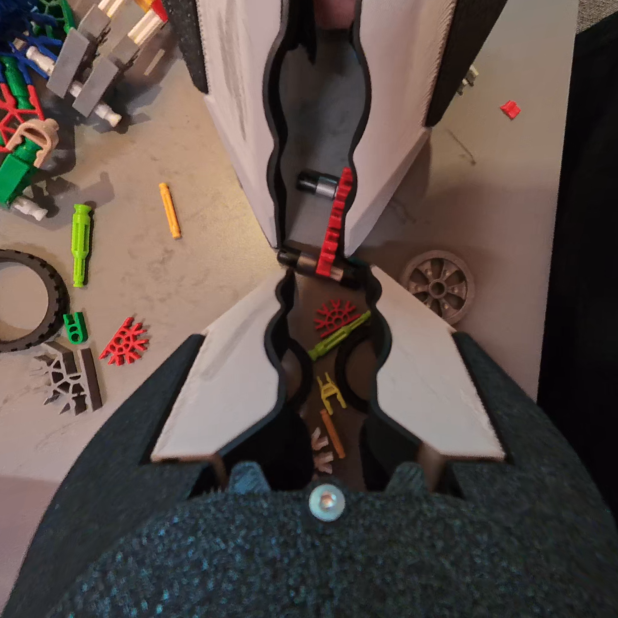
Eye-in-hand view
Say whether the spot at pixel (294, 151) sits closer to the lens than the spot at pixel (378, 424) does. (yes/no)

No.

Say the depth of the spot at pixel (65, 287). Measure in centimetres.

15.4

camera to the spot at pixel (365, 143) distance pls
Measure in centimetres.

10.2

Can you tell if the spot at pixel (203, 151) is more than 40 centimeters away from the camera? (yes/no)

No.

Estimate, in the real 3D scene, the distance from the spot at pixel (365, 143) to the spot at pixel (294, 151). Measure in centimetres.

6.3

